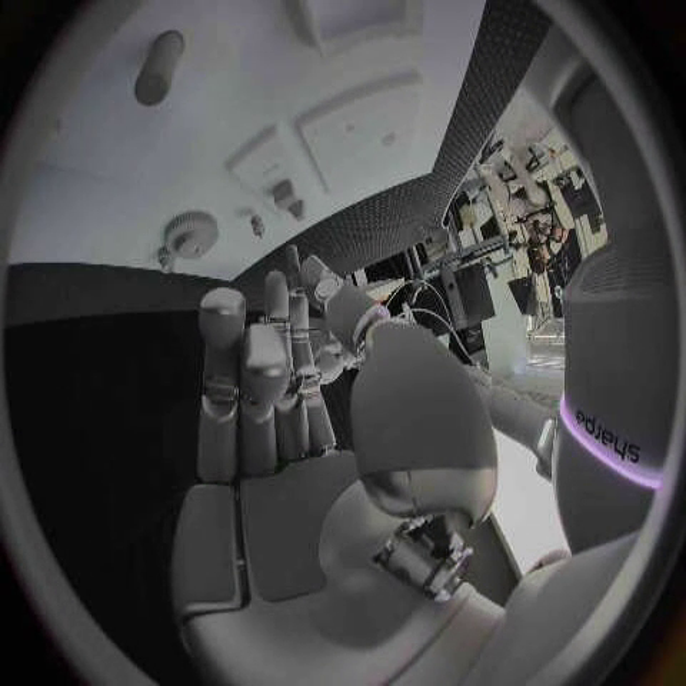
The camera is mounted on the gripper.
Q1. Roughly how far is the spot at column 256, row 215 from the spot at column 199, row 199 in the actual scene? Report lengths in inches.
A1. Roughly 2.9 in

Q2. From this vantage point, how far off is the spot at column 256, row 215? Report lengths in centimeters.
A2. Roughly 19.8 cm

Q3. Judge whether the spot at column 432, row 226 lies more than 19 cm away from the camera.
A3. Yes

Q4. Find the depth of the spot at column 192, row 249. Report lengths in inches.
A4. Roughly 6.4 in

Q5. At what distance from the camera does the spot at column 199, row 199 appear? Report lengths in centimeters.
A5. Roughly 13.5 cm

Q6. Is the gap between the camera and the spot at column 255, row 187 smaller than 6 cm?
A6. No

